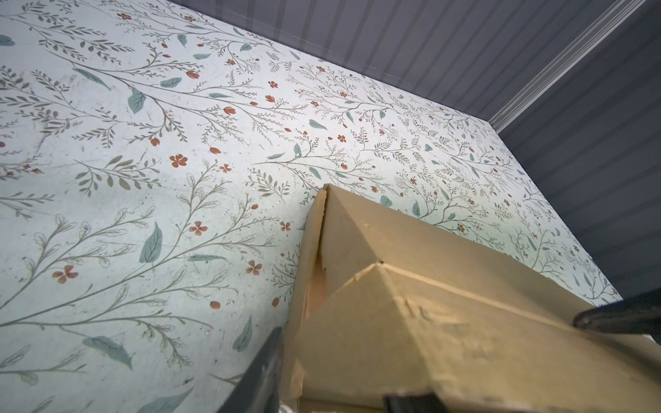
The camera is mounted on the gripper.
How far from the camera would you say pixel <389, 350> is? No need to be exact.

7 cm

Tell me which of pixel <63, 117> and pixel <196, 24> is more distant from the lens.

Pixel <196, 24>

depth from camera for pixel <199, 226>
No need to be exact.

22 cm

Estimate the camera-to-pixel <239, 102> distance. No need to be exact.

33 cm

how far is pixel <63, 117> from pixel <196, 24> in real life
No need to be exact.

27 cm

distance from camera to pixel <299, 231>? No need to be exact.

26 cm

